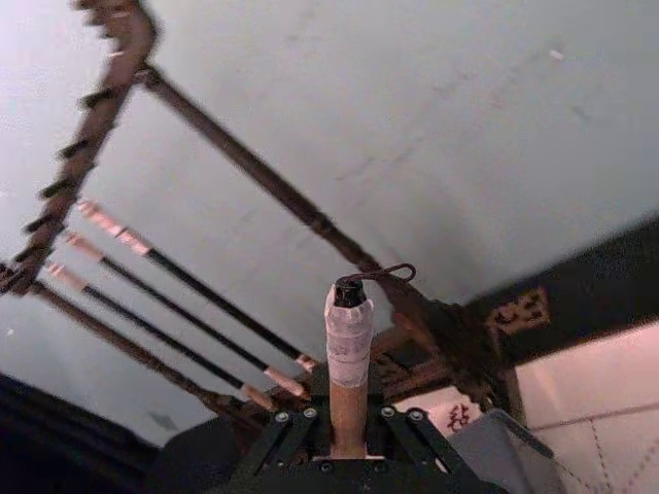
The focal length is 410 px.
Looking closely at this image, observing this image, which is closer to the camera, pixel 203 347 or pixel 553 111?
pixel 553 111

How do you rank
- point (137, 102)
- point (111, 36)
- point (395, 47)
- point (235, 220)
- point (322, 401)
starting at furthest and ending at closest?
point (235, 220) → point (137, 102) → point (395, 47) → point (111, 36) → point (322, 401)

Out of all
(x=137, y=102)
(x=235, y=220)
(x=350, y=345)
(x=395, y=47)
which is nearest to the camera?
(x=350, y=345)

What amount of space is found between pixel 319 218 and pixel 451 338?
0.410 feet

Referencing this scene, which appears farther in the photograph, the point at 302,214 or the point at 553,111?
the point at 553,111

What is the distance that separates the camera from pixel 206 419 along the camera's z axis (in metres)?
0.779

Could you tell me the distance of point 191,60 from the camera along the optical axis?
31.3 cm

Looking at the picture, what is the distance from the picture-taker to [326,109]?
1.038 feet

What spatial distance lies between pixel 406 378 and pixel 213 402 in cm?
20.1

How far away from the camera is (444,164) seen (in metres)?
0.326

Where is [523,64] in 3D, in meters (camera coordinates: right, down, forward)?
(0.130, -0.122, 0.267)

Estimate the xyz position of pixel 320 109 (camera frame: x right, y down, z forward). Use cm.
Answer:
(-0.5, -10.8, 31.7)

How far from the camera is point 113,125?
235 mm

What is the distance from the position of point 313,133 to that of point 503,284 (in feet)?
0.761

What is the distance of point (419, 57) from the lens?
0.277m

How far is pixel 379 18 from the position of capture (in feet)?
0.875

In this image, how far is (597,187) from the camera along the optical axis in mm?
310

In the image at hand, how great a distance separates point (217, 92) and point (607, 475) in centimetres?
36.9

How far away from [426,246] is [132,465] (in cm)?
88.9

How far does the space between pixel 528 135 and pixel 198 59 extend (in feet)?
0.840

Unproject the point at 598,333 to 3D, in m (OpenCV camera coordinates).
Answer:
(0.191, 0.061, 0.283)

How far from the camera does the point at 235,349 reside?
32.7cm
